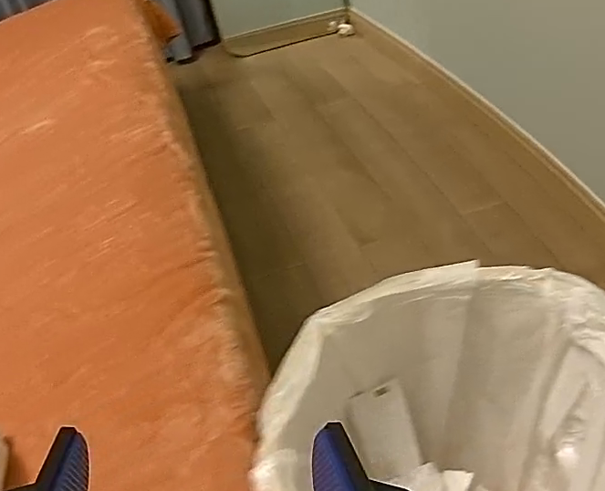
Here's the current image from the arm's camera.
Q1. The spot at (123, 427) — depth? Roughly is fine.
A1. 34cm

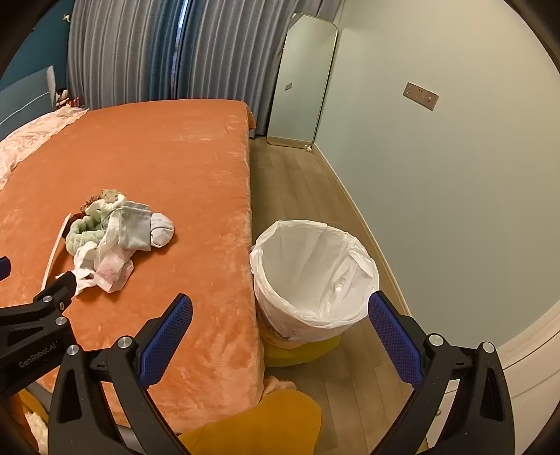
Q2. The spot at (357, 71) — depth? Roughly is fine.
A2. 125cm

